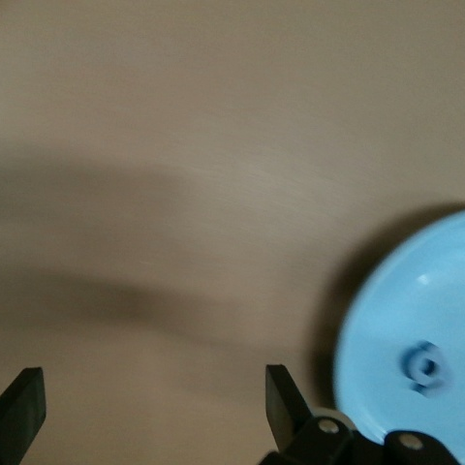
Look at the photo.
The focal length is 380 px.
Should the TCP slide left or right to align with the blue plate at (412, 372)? right
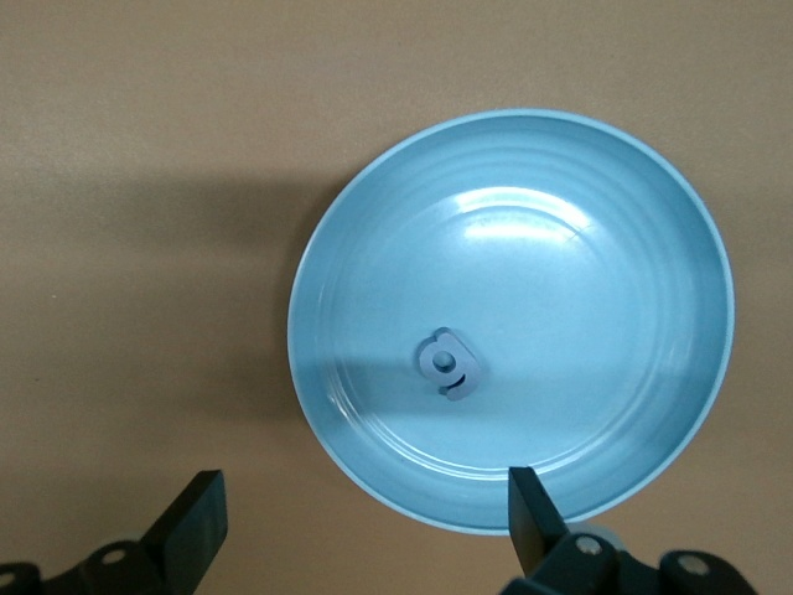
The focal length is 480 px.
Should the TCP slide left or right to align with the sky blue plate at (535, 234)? right
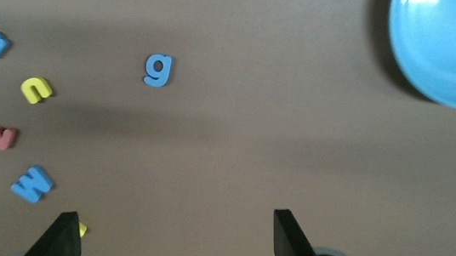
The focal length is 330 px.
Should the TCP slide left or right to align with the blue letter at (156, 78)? left
